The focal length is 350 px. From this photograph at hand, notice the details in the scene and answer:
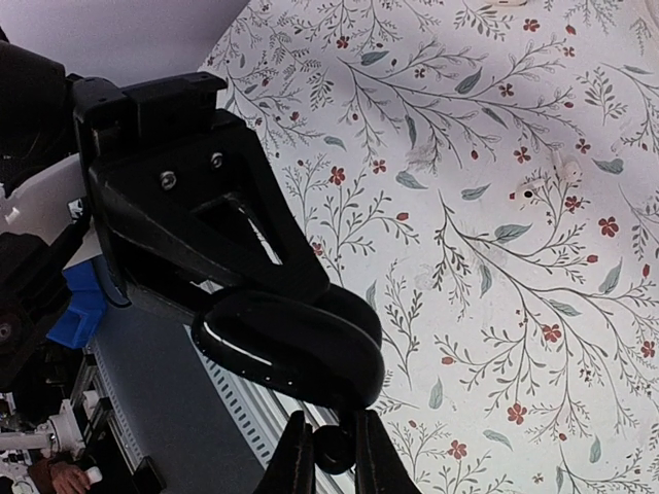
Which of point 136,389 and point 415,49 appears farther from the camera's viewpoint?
point 136,389

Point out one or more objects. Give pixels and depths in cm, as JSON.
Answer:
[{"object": "earbud", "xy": [332, 447], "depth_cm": 7.9}]

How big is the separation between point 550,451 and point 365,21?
0.47 meters

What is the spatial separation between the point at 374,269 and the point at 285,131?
192mm

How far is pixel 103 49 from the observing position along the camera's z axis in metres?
0.43

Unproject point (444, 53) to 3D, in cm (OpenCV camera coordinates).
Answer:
(11.1, -18.7, 29.5)

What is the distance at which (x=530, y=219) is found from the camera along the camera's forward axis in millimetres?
251

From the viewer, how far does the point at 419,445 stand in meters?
0.28

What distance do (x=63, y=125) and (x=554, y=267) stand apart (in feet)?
1.11

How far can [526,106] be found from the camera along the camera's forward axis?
0.835ft

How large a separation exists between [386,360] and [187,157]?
25.7cm

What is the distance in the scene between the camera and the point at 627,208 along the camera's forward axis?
8.14 inches

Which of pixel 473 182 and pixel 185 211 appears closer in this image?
pixel 185 211

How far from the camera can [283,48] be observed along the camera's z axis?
1.332ft

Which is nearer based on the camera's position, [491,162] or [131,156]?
[131,156]

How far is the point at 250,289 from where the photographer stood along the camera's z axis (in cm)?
10.0

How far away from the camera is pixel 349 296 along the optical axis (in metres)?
0.12

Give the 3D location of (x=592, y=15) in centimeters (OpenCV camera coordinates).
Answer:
(24.5, -21.5, 21.5)
